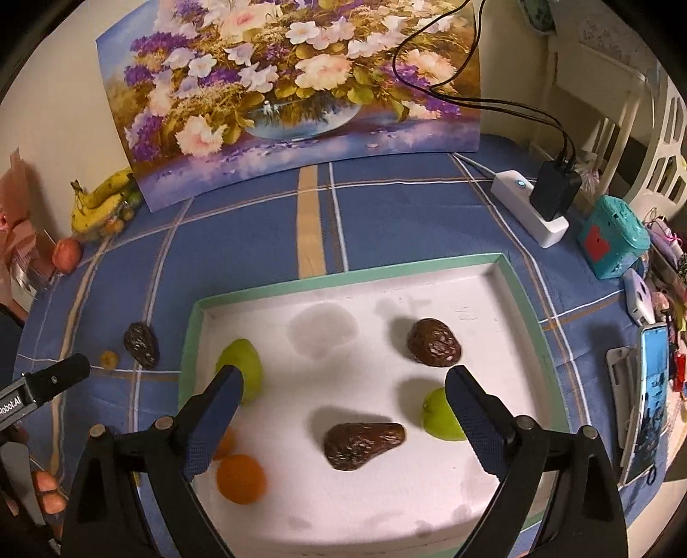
[request] Find the distance between pixel 421,436 and the camera. A rough figure will do.
[reply] about 17 centimetres
[request] Give me the depth of pixel 443,154. A rough figure will do.
[reply] about 36 centimetres
[request] Distance from camera to pixel 171,277: does it exceed 20 centimetres? Return a boolean.
[reply] true
[request] Can you tell how much farther the camera is from pixel 221,187 than from pixel 523,413? A rough figure will do.
[reply] about 21 centimetres
[request] Distance between pixel 171,277 and pixel 421,436 please
A rough figure will do.
[reply] about 32 centimetres
[request] Looking at this photo, would you say pixel 134,422 is nearer to the camera than pixel 461,190? Return a boolean.
[reply] true
[request] What is the Euclidean distance between pixel 443,154 and pixel 523,413? A rough figure will do.
[reply] about 38 centimetres
